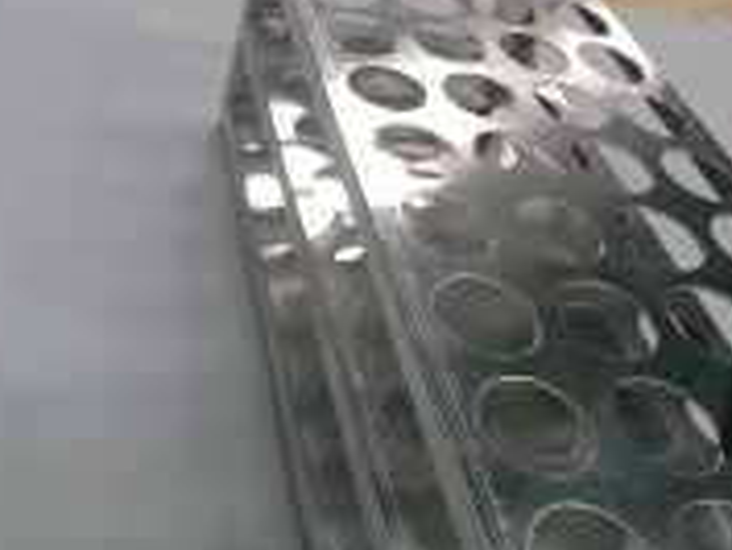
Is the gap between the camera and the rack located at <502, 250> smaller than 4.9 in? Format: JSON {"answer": false}
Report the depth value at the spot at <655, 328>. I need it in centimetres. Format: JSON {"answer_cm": 17.2}
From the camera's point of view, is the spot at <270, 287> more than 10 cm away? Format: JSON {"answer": true}
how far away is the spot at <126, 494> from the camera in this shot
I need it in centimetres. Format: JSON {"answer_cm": 19.6}
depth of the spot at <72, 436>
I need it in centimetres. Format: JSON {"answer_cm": 20.2}
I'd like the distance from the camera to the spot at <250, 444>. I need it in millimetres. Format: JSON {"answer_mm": 217}
